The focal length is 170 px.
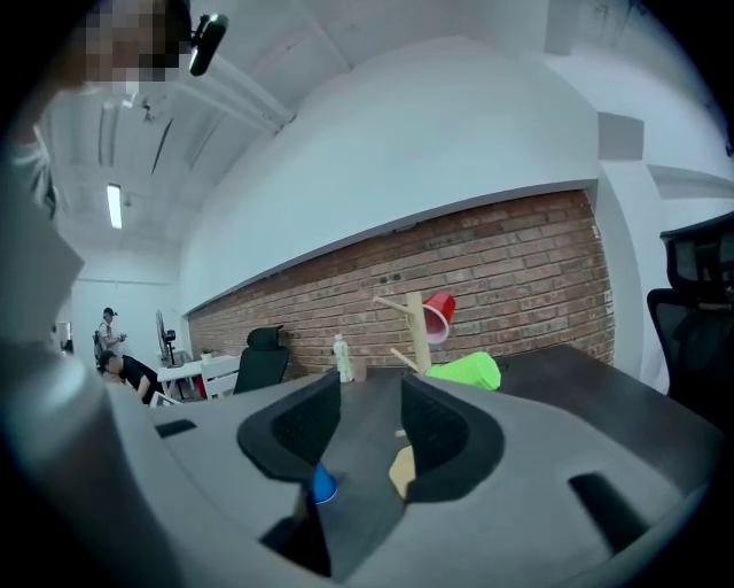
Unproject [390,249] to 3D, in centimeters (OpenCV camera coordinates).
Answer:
(11.8, -20.1, 86.9)

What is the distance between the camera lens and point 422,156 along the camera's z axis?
659 mm

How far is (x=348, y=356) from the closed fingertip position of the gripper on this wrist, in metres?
0.711

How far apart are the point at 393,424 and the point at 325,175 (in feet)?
3.933

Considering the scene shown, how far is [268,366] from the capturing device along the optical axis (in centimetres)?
94.3

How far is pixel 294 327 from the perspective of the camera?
1.154 metres

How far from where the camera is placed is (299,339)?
112.7 centimetres

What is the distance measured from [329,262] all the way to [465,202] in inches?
30.80

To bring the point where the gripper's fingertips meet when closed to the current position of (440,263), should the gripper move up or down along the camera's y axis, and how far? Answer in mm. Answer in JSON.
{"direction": "up", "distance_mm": 171}

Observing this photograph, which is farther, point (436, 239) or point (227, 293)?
point (227, 293)

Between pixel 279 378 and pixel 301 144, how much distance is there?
161.2 centimetres

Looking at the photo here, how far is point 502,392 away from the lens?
1.295ft

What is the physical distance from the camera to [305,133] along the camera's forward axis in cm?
101.7

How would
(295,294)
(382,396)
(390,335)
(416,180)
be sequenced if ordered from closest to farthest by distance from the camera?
1. (382,396)
2. (416,180)
3. (390,335)
4. (295,294)

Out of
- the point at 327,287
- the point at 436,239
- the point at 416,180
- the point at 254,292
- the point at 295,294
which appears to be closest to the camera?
the point at 416,180

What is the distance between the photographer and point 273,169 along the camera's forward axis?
45.27 inches

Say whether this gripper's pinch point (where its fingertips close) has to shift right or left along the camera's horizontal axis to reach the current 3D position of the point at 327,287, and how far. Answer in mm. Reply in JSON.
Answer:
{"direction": "left", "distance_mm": 237}

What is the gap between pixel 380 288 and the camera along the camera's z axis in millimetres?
887

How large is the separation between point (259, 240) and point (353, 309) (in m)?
0.905

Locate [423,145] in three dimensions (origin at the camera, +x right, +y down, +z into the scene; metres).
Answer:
(0.265, -0.677, 0.654)

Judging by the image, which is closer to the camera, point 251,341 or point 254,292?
point 251,341

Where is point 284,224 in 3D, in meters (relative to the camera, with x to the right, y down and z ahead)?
(-0.540, -0.421, 1.030)

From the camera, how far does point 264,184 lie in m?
1.191

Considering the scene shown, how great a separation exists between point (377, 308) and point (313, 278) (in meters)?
0.478

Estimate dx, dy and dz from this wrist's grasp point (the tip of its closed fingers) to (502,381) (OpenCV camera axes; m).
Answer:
(0.458, 0.257, 0.341)

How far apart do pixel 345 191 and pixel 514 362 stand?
1.108 m

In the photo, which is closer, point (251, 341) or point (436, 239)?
point (436, 239)
